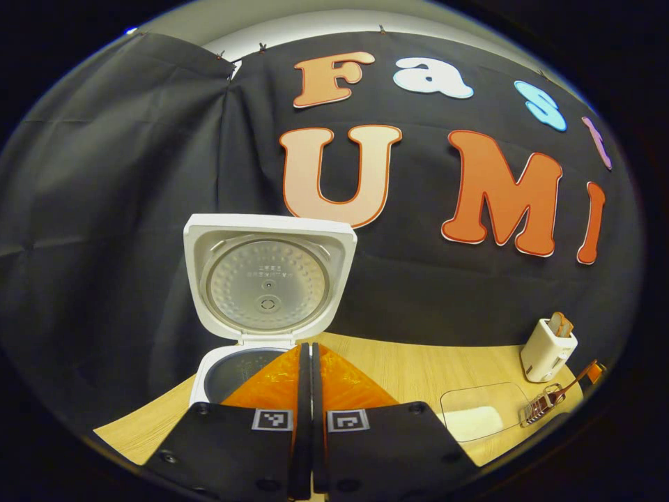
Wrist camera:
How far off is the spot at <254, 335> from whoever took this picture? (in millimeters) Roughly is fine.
360
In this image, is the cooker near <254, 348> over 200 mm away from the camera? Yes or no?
Yes.
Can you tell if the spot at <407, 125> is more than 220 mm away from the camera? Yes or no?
Yes.
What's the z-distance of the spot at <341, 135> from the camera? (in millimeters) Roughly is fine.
537
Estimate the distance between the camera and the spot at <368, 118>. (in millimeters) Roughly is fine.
496
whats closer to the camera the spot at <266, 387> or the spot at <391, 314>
spot at <266, 387>
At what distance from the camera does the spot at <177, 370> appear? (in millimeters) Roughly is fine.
537
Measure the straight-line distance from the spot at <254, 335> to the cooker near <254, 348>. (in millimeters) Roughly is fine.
29
